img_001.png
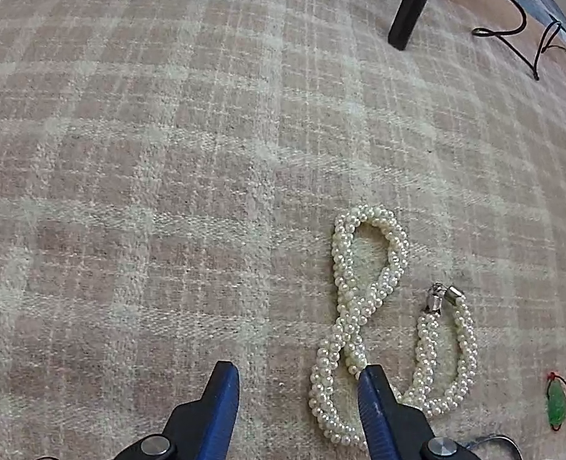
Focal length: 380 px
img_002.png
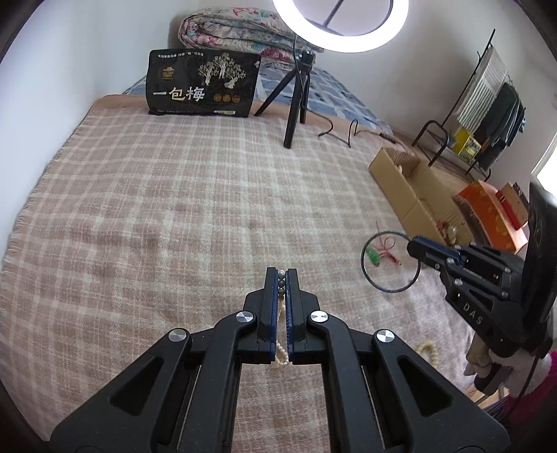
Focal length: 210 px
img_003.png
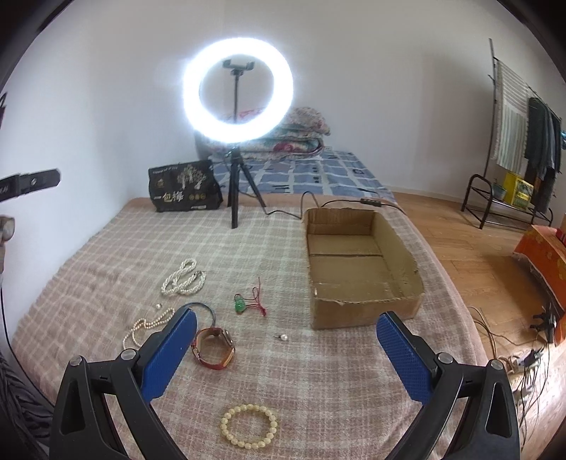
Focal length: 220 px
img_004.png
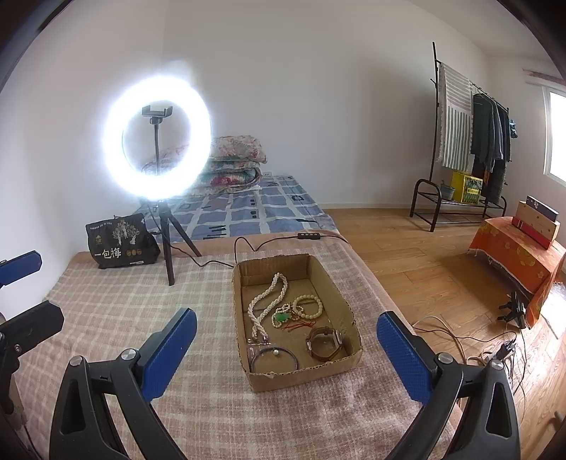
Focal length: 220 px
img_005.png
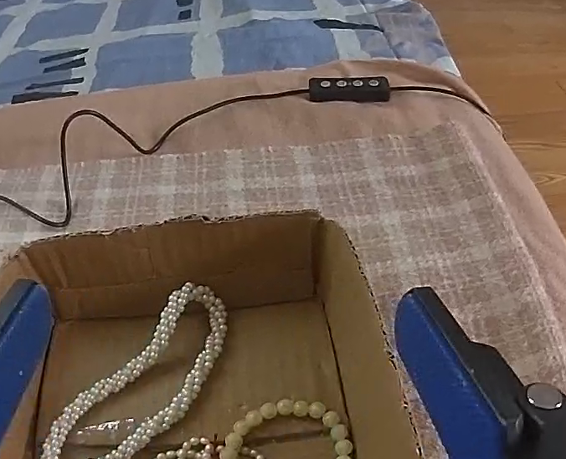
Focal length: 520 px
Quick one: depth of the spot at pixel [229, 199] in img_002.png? 11.2 inches
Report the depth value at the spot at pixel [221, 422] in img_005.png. 9.3 inches
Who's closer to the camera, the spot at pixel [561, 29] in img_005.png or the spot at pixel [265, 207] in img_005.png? the spot at pixel [265, 207] in img_005.png
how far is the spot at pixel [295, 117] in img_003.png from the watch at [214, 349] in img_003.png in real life 45.4 inches
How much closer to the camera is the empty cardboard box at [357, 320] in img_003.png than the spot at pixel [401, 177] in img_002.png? 2.8 inches
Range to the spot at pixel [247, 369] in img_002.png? 6.6 inches
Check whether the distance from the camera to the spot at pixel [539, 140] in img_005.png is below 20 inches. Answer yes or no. no
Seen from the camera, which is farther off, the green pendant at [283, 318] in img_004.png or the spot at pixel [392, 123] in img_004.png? the spot at pixel [392, 123] in img_004.png
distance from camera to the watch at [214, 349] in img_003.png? 10.3 inches
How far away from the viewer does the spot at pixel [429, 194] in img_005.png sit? 13.3 inches
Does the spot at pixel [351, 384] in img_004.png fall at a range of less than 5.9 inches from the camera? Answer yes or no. no
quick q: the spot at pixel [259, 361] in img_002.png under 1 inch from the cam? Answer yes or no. no
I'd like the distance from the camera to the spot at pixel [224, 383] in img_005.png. 9.8 inches
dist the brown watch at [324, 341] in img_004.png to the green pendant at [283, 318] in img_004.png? 3.4 inches
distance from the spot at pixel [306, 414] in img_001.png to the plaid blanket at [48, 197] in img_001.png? 5.3 inches
